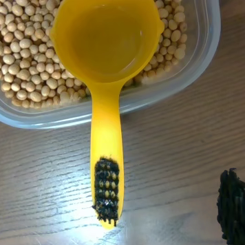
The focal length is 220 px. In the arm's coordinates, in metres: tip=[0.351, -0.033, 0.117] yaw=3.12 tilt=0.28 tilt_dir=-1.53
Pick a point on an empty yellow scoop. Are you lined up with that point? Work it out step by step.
Empty yellow scoop: pixel (105, 41)
Going straight down, the gripper lands at: (101, 166)
Gap right in the picture ~ 0.001 m
Gap up in the picture ~ 0.080 m
Picture right, in the arm's axes = (cos(yaw), sin(yaw)) = (cos(3.12), sin(3.12)) = (-1.000, 0.022)
Picture up, in the arm's axes = (-sin(yaw), cos(yaw)) = (-0.022, -1.000)
Move = gap right * picture right + gap up * picture up = 0.001 * (-1.000, 0.022) + 0.080 * (-0.022, -1.000) = (-0.003, -0.080) m
Goal = tip + move = (0.351, -0.033) + (-0.003, -0.080) = (0.348, -0.113) m
Length of the move = sqrt((-0.003)**2 + (-0.080)**2) = 0.080 m
Lined up (within 0.02 m)? 0.080 >= 0.02, so no
